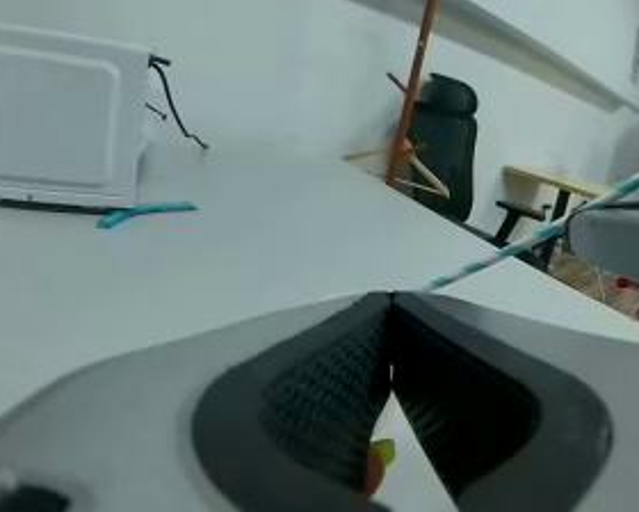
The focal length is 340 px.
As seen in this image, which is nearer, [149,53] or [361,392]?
[361,392]

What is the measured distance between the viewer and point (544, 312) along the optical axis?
0.473 m

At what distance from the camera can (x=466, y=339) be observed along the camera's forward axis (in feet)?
0.275

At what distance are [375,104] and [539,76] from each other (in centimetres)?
124.1

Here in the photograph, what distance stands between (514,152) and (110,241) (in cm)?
205.6

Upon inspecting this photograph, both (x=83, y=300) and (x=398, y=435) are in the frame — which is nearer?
(x=398, y=435)

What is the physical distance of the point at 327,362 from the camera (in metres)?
0.086

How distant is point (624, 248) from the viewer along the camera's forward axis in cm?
11.2

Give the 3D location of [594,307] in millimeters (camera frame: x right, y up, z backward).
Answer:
(439, -119, -486)

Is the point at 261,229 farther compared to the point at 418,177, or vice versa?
the point at 418,177

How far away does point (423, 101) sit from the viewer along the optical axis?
4.160ft

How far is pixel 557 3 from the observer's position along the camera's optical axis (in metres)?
1.233

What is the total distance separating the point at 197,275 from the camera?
0.452m

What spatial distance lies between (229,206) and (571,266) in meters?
2.655

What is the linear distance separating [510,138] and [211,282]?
1908 millimetres

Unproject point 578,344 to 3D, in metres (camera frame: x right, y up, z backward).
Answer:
(0.056, -0.024, -0.068)

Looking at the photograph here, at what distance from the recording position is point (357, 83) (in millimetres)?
1177

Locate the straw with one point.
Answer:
(557, 225)
